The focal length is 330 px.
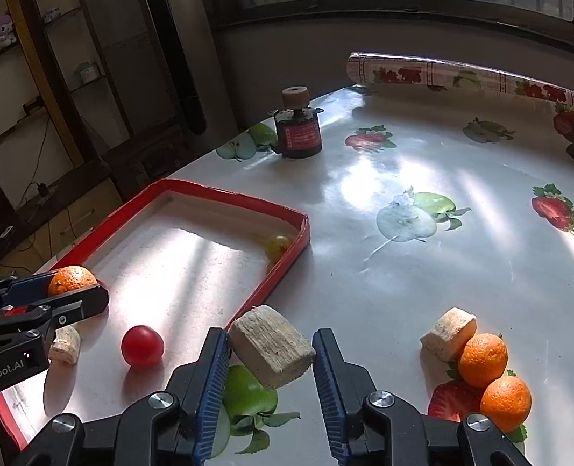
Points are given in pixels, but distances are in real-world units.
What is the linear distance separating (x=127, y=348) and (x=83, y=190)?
1.680 metres

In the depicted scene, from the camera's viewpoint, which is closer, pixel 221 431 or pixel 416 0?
pixel 221 431

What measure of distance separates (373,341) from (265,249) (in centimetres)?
12.0

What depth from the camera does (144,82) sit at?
5.836 feet

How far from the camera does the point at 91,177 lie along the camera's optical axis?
162.9 cm

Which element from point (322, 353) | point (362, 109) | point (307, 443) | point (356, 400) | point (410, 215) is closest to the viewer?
point (356, 400)

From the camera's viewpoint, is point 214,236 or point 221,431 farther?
point 214,236

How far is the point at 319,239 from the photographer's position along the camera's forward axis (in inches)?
12.16

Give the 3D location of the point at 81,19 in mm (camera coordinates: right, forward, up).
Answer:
(-1154, 1346, 1268)

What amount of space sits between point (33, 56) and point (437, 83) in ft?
6.549

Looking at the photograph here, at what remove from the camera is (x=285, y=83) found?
5.847 feet

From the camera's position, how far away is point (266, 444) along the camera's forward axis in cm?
17.4

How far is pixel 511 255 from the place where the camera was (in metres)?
0.250

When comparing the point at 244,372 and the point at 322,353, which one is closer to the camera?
the point at 322,353

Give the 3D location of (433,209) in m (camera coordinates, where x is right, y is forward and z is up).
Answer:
(0.149, 0.313, 0.025)

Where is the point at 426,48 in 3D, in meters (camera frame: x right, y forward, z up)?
(0.579, 1.125, 0.764)

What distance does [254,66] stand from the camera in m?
1.844

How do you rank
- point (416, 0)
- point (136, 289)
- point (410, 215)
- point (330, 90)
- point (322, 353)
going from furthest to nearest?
point (330, 90) > point (416, 0) > point (410, 215) > point (136, 289) > point (322, 353)

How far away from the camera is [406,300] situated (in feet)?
0.787

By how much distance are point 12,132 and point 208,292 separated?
2026 millimetres

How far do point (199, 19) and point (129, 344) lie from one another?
1968 mm

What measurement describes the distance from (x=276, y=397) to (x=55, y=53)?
6.886ft

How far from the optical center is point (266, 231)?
31.8 centimetres
